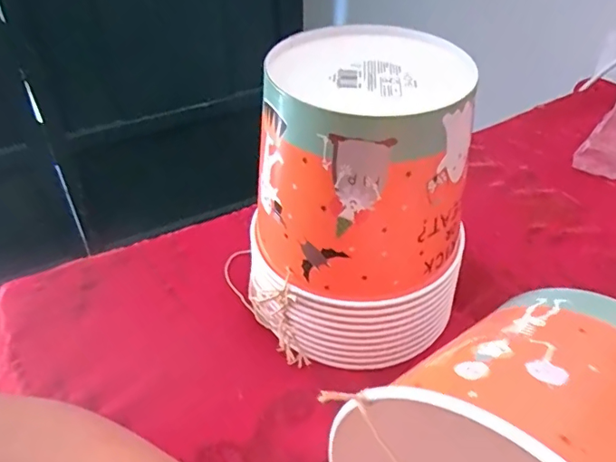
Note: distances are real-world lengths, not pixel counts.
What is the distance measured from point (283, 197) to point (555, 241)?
309 millimetres

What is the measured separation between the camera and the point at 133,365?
1.304 ft

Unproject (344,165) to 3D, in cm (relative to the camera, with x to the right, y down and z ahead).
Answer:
(2.1, -3.7, 29.6)

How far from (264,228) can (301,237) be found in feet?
0.170

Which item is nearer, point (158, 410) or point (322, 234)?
point (322, 234)

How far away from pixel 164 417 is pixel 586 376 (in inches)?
10.70

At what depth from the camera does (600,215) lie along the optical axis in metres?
0.540

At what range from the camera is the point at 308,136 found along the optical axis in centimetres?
29.6

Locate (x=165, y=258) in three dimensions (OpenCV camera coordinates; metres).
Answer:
(-0.133, 0.026, 0.486)

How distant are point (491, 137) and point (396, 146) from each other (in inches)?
16.72

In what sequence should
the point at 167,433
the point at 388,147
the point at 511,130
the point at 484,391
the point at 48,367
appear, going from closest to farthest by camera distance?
the point at 484,391
the point at 388,147
the point at 167,433
the point at 48,367
the point at 511,130

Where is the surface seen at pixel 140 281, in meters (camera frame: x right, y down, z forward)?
(-0.150, 0.045, 0.467)

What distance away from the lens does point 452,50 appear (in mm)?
345

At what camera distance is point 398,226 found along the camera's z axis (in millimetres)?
319

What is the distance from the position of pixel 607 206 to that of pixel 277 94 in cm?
41.4

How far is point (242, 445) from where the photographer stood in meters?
0.352

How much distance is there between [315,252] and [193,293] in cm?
15.9

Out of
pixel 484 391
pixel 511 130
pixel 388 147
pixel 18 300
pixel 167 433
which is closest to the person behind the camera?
pixel 484 391

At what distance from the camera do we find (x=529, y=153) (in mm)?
628

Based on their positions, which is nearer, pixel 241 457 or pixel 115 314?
pixel 241 457

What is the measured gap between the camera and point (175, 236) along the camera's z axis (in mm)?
512

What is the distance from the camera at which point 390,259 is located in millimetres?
335

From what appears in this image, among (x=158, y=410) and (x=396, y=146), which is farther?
(x=158, y=410)
